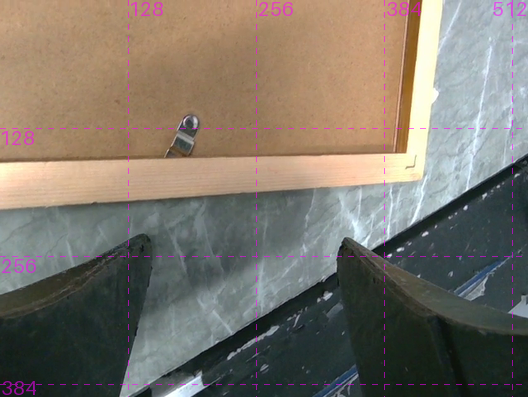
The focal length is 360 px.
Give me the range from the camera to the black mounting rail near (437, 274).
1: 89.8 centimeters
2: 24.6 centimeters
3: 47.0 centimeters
2: 24.6 centimeters
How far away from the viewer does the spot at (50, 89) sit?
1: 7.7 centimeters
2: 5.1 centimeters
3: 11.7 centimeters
3: 11.7 centimeters
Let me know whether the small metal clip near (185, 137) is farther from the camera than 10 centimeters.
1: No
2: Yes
2: Yes
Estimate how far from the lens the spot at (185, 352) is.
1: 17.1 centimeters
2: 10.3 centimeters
1: 17.1 centimeters
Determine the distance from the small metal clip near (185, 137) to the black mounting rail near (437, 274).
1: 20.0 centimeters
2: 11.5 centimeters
1: 20.0 centimeters
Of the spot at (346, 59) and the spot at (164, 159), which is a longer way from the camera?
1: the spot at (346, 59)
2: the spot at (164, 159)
1: the spot at (346, 59)
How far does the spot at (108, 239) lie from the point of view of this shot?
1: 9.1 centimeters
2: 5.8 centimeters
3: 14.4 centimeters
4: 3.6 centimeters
3: 14.4 centimeters
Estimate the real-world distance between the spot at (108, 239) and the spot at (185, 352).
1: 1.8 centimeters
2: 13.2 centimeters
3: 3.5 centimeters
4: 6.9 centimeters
4: 6.9 centimeters
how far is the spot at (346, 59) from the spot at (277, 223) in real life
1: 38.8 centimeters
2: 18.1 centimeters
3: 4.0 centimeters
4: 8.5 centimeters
4: 8.5 centimeters
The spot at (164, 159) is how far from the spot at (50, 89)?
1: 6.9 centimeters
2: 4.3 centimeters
2: 4.3 centimeters
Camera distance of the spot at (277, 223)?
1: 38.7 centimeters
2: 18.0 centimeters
2: 18.0 centimeters
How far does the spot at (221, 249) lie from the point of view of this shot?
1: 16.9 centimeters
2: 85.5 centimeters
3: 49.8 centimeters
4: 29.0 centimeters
1: 16.9 centimeters
